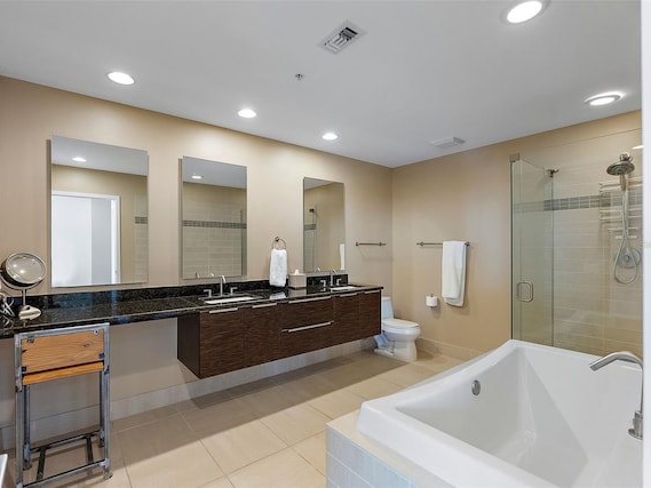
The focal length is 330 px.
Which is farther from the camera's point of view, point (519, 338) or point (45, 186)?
point (519, 338)

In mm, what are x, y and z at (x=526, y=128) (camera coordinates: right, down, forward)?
(1919, -1105, 3257)

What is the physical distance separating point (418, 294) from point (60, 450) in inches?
148

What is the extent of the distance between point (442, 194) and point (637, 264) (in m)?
2.11

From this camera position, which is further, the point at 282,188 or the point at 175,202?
the point at 282,188

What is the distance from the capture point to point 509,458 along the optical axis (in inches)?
77.2

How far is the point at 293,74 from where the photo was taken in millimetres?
2211

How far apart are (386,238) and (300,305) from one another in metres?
2.07

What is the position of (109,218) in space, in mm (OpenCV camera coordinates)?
(-1646, -192, 2480)

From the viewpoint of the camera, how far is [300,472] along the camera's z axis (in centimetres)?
196

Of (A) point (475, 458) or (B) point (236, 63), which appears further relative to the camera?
(B) point (236, 63)

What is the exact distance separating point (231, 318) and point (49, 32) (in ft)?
6.61

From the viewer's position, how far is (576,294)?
8.92 feet

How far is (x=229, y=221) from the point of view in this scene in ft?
10.2

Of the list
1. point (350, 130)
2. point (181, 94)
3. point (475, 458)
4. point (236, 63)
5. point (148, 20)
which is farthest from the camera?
point (350, 130)

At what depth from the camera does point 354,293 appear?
3.39 metres

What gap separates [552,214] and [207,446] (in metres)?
3.20

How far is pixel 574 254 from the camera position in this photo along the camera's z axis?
2.72 metres

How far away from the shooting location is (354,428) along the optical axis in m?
1.53

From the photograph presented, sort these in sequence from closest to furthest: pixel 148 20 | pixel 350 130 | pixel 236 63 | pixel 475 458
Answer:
pixel 475 458 → pixel 148 20 → pixel 236 63 → pixel 350 130

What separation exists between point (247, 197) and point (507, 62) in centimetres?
231

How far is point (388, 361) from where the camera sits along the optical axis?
12.6 ft

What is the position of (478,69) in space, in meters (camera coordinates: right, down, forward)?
(0.98, -1.12, 2.17)
